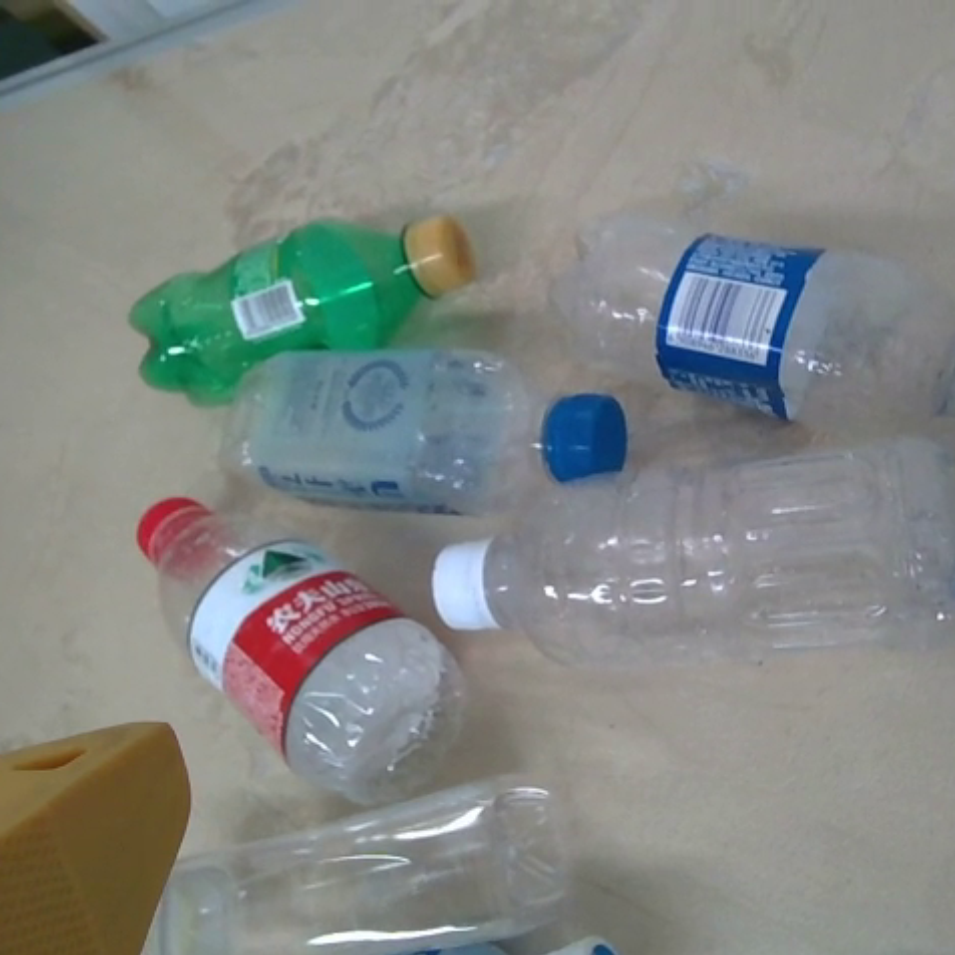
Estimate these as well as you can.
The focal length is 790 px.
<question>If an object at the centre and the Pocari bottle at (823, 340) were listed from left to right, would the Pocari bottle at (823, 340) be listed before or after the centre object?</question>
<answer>after</answer>
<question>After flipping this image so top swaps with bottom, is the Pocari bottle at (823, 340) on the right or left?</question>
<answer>right</answer>
